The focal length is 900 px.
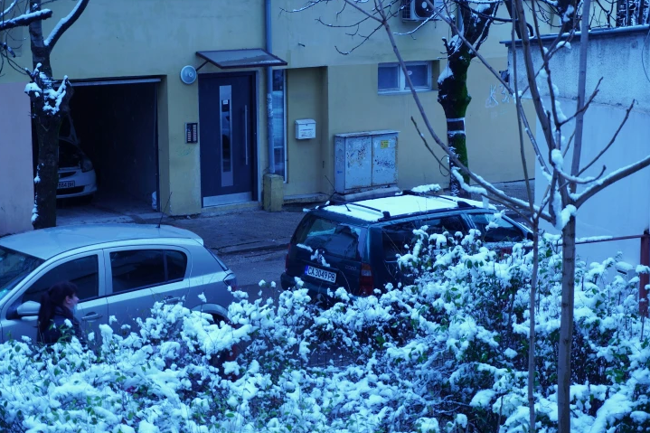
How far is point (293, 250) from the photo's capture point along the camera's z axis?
33.7ft

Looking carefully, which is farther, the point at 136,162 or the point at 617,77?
the point at 136,162

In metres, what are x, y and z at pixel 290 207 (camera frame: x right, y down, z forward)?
(-0.69, -0.18, 18.03)

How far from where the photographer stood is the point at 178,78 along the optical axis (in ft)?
54.0

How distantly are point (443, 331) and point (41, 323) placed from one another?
335cm

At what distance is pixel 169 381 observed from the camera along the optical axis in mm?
5008

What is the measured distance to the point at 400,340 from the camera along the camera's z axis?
645 cm

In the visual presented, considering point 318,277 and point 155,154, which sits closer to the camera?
point 318,277

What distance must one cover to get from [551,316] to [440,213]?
14.3ft

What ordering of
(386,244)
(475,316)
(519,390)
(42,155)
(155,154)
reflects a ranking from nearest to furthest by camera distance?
(519,390)
(475,316)
(386,244)
(42,155)
(155,154)

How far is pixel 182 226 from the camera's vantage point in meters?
16.2

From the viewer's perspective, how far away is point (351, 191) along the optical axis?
18262 mm

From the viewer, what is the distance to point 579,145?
4.07 meters

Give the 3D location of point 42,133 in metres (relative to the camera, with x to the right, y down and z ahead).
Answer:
(-3.52, -1.04, 11.16)

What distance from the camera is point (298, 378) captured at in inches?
209

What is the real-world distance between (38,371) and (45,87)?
6.66m

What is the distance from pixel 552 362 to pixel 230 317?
7.07 feet

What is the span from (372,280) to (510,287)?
3.51 metres

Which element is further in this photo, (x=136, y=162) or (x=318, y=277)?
(x=136, y=162)

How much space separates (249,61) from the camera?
646 inches

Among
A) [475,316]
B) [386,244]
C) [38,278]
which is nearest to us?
[475,316]

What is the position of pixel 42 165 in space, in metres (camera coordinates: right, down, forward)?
(-3.57, -0.64, 11.30)

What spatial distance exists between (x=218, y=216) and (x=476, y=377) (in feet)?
40.3
